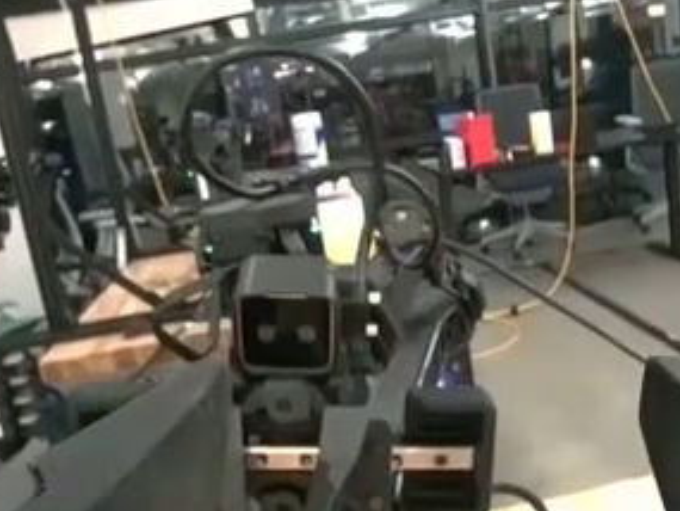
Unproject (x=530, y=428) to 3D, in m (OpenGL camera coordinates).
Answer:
(0.673, -0.608, -2.686)

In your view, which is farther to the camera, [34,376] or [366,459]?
[34,376]

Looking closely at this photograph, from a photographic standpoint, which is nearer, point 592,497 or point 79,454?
point 79,454

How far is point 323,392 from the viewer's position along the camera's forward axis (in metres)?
0.35

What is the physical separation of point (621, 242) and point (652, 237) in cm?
18.9

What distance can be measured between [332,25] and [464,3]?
788 millimetres

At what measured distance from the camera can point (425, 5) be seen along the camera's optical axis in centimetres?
460.3

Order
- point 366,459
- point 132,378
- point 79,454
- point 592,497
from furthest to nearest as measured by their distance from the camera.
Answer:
point 132,378 > point 592,497 > point 366,459 > point 79,454

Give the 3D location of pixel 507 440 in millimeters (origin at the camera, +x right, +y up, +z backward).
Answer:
(577, -636, -2634)

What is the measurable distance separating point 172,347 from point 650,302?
288.5 centimetres

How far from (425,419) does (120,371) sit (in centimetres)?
128.3

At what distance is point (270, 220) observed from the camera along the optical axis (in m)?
0.39

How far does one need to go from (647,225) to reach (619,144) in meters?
0.79

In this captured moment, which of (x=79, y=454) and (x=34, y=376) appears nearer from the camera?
(x=79, y=454)

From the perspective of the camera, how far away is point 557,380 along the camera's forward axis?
3.02 metres

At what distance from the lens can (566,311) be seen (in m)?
3.68

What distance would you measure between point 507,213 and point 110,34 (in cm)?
262.0

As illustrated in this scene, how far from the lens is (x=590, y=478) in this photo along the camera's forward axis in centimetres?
229.9

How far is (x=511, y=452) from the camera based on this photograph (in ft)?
8.34

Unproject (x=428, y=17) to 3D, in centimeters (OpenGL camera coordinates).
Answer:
(53.1, 140.8, -461.3)

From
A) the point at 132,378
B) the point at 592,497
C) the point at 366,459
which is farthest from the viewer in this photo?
the point at 132,378

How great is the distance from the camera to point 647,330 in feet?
10.96

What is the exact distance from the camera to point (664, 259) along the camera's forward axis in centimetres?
436.7
